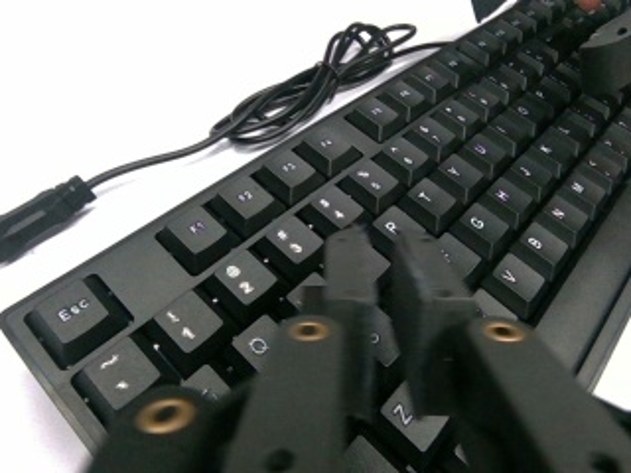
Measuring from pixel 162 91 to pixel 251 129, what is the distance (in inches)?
2.21

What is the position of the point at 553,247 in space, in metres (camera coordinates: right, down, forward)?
(0.081, 0.004, 0.141)

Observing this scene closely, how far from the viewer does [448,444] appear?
0.104 metres

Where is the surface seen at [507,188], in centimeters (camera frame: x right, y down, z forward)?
(7.1, -1.8, 15.4)

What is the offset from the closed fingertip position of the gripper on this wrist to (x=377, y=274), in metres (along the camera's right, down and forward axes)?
(0.000, 0.003, 0.002)

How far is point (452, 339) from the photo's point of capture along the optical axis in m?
0.071

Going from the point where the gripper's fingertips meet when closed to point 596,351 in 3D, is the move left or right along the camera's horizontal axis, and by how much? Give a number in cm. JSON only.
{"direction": "right", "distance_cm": 6.8}

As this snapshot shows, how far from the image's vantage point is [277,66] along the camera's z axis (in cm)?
22.1

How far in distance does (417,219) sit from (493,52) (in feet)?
0.390

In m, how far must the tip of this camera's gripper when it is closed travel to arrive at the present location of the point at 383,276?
0.005

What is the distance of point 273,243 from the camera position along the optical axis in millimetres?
130

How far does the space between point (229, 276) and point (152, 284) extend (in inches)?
0.84

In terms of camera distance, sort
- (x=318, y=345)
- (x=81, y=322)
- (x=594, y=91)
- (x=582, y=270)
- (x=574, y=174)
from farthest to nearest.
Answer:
(x=594, y=91) → (x=574, y=174) → (x=582, y=270) → (x=81, y=322) → (x=318, y=345)

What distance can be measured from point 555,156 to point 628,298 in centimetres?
6.3

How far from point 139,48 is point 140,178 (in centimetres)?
9.0

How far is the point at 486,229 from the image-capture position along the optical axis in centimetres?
14.2

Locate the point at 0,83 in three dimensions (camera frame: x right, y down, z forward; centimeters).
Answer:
(-13.6, -6.6, 19.3)

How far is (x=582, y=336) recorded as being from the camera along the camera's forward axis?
0.124 meters

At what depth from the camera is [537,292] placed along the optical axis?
13.0 centimetres

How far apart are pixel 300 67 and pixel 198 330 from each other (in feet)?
0.517

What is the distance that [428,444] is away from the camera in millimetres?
102

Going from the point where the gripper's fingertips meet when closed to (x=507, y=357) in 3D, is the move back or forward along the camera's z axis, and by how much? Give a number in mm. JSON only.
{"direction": "back", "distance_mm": 53}

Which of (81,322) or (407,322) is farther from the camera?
(81,322)

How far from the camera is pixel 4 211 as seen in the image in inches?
6.07

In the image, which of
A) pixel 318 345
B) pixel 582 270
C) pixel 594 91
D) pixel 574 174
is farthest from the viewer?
pixel 594 91

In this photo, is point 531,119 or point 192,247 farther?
point 531,119

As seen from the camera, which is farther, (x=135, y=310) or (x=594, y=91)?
(x=594, y=91)
